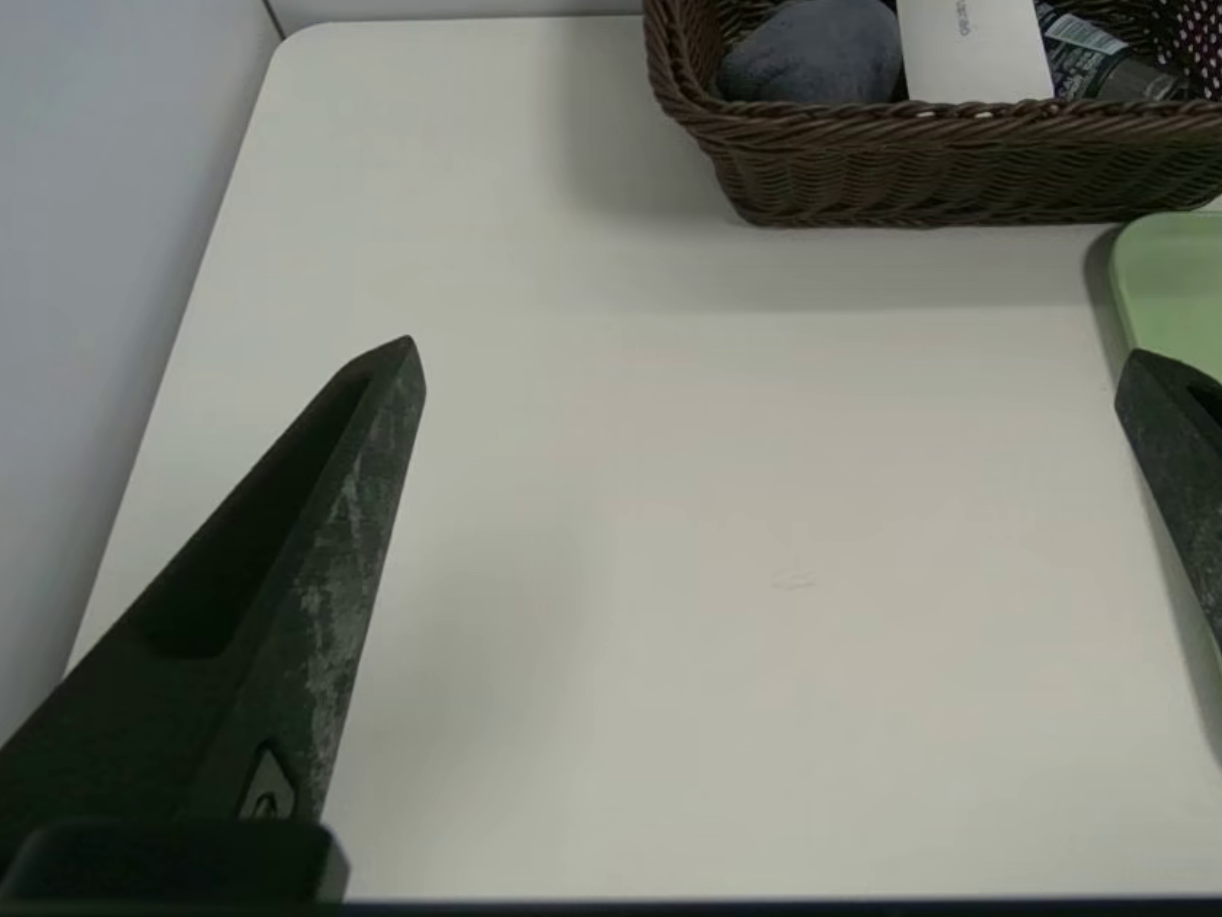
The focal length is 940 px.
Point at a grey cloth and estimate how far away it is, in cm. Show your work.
Position in the image: (819, 60)
Edges: (735, 48), (901, 48)
Apparent size = 901 − 735 = 166 px
Actual size ≈ 8.0 cm
Depth = focal length × actual size ÷ apparent size = 940 × 8.0 ÷ 166 = 45.3 cm
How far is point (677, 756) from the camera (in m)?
0.329
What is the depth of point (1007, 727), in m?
0.332
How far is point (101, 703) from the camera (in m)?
0.069
